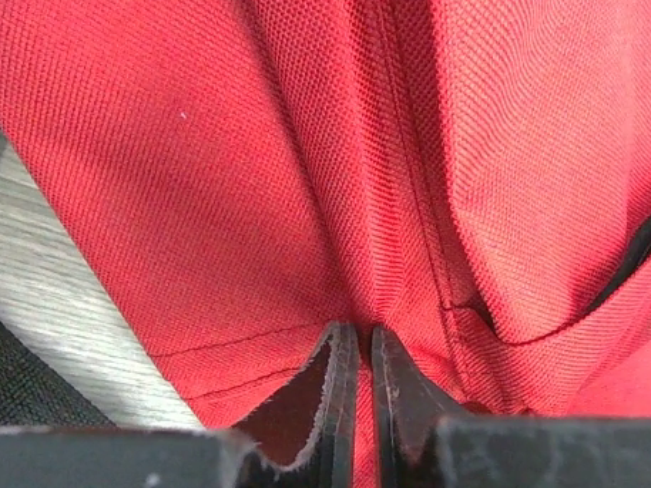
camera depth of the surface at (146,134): 12.8 centimetres
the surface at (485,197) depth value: 12.8 centimetres
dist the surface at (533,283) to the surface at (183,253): 9.1 centimetres
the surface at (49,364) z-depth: 16.5 centimetres
